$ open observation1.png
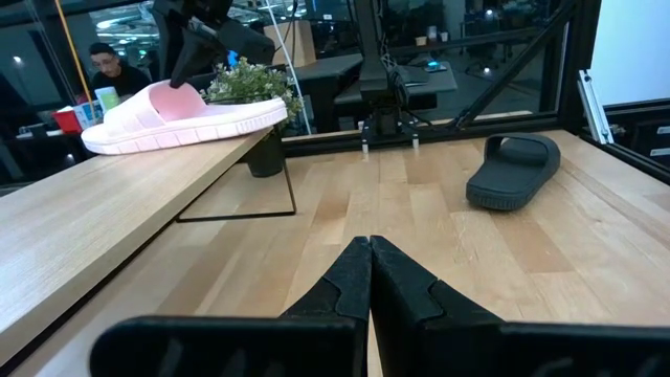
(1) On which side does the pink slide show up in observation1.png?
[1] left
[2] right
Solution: 1
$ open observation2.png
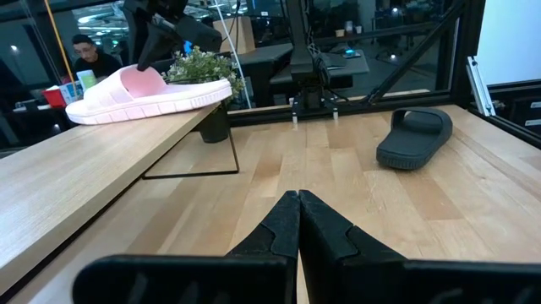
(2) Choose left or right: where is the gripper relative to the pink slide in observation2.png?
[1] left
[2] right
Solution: 2
